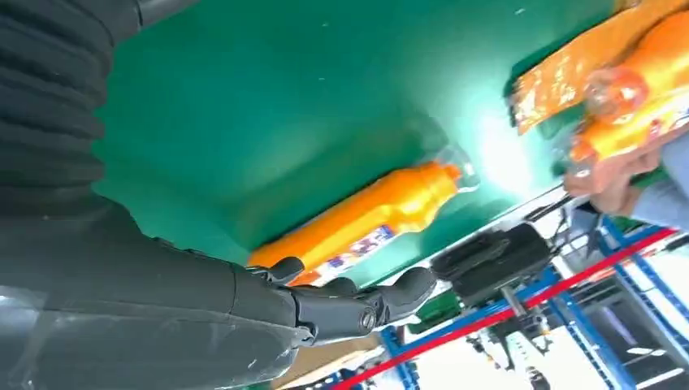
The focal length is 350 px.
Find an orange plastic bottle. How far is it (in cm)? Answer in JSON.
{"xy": [393, 207], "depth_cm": 38.6}
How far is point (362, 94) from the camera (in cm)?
30.1
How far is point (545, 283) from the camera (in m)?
2.310
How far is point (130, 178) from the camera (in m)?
0.277
